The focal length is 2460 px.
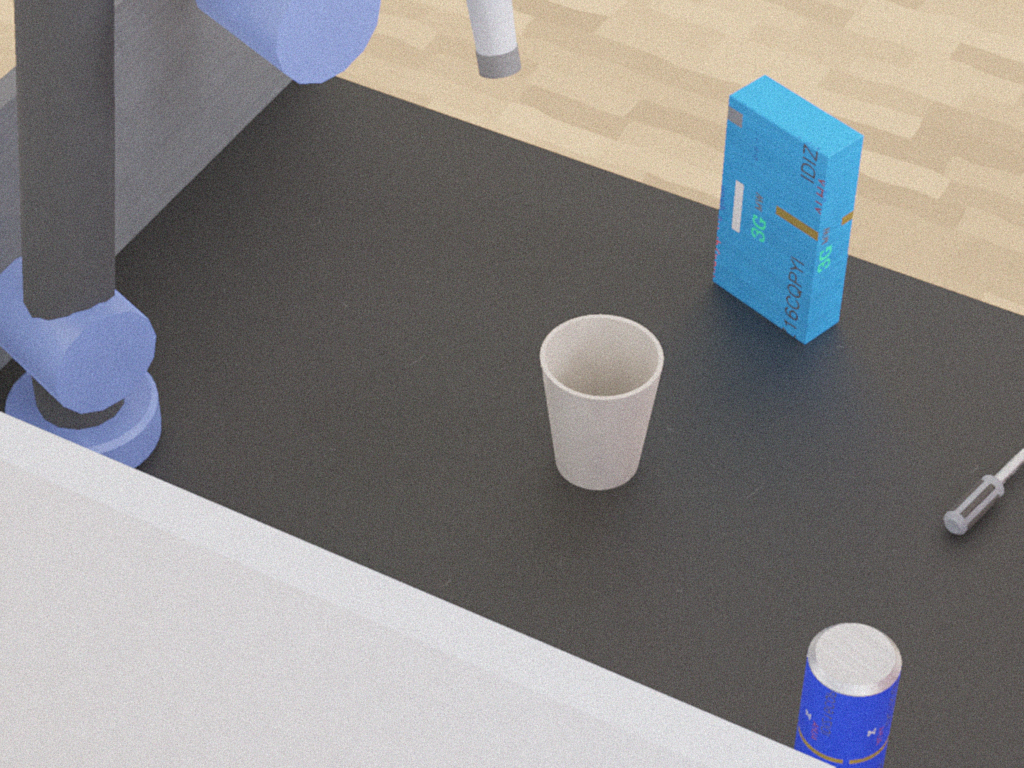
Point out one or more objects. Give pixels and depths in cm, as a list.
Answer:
- cup [600,424]: 161.0 cm
- box [786,207]: 171.0 cm

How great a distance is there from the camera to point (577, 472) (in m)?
1.657

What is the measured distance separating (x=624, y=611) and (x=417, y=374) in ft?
0.853

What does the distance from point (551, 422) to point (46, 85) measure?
0.405 meters

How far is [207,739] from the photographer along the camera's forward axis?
97.1 cm

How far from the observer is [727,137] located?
5.649 feet

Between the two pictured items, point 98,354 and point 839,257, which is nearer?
point 98,354

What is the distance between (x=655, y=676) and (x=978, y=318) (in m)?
0.417

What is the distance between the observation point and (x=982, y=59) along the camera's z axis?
3.379 metres

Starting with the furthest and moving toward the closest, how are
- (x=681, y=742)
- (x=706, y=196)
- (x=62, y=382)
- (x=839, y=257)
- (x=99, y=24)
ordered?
1. (x=706, y=196)
2. (x=839, y=257)
3. (x=62, y=382)
4. (x=99, y=24)
5. (x=681, y=742)

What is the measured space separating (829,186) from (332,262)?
15.21 inches

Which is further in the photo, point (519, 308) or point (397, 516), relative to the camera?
point (519, 308)

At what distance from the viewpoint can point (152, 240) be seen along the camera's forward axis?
1.847 metres

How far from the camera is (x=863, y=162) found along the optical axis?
10.554ft

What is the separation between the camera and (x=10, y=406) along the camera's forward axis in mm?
1670

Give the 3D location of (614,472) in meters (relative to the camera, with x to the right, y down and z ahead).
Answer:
(0.069, 0.060, 1.654)

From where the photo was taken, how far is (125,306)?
1.601 meters

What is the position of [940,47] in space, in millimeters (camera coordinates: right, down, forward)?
(592, -465, 3398)
